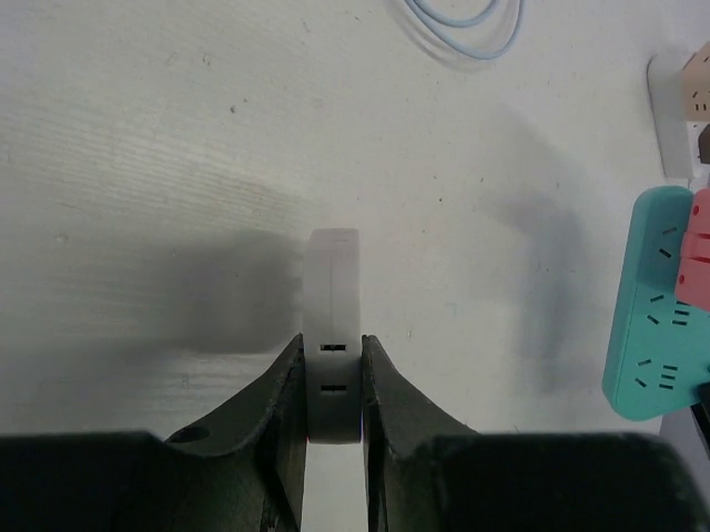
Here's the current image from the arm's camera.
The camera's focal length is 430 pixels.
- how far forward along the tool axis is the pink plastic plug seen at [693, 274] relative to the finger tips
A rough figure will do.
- 7cm
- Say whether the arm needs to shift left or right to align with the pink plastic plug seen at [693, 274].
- Right
